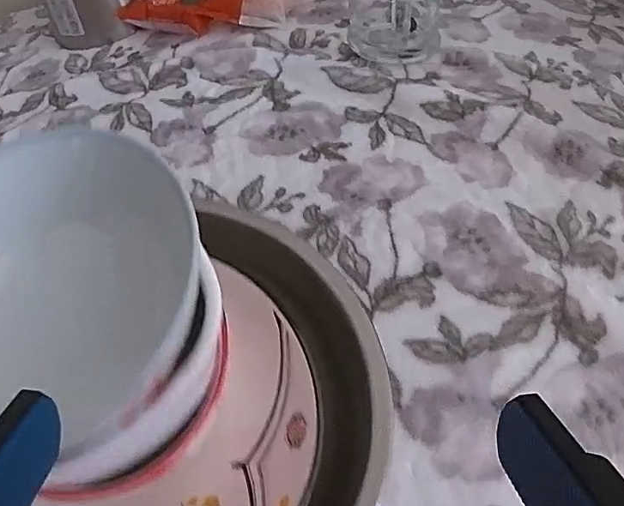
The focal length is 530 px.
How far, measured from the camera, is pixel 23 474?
83mm

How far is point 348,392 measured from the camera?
0.21 m

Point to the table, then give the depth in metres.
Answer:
(566, 237), 0.309 metres

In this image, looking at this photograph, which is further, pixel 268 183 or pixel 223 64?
pixel 223 64

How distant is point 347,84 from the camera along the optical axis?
1.335 ft

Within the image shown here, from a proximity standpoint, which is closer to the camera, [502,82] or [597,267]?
[597,267]

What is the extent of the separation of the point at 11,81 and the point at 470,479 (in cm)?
55.8

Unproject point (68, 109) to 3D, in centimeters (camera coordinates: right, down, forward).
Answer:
(-22.0, -13.1, 43.0)

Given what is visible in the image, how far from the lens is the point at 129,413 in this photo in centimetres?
12.2

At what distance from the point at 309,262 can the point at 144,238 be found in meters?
0.10

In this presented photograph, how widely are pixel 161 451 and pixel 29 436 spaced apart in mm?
78

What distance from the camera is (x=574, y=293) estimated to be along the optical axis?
282 mm

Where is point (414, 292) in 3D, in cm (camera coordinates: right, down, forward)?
(5.8, 2.3, 29.7)

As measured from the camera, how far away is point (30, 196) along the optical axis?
0.17 m

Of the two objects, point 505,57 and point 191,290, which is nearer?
point 191,290

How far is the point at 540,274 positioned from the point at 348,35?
0.27 m

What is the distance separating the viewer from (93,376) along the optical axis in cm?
13.5

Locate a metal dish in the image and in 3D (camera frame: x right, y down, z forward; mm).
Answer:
(351,365), at (17, 46, 214)

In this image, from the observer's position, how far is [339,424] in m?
0.20
